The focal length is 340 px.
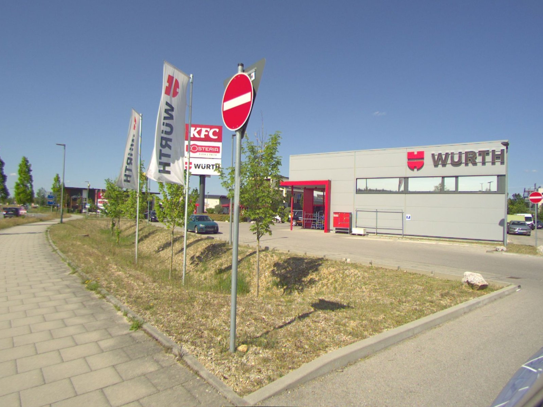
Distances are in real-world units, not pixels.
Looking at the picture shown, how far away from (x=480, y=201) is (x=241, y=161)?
19.7 m

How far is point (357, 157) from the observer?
2790cm

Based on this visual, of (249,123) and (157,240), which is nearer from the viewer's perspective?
(249,123)

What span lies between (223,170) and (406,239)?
666 inches

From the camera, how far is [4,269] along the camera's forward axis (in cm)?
745

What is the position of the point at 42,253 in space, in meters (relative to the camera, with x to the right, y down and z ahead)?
(-6.85, 1.45, 9.90)

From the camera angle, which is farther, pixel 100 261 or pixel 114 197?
pixel 114 197

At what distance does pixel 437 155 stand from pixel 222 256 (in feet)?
57.8

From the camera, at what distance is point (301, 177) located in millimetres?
30626

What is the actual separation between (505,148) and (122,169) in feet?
77.7

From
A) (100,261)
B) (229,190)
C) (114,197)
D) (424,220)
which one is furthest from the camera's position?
(114,197)

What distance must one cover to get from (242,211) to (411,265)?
6755mm

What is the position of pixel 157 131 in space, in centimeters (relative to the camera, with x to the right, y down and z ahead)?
(-395, -241, 1157)

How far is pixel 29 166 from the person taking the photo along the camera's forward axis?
35.8m

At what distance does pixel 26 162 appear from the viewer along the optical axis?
117 feet

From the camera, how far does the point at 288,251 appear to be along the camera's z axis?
50.9 feet

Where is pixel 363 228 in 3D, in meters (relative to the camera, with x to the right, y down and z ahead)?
(7.06, 1.86, 26.00)

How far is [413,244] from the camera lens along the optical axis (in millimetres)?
20112

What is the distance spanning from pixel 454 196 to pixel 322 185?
1101cm

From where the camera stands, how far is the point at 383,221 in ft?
87.5

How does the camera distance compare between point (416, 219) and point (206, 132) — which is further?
point (206, 132)

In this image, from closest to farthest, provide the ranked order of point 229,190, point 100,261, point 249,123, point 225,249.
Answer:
point 249,123, point 100,261, point 229,190, point 225,249

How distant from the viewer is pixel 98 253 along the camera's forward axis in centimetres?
1049
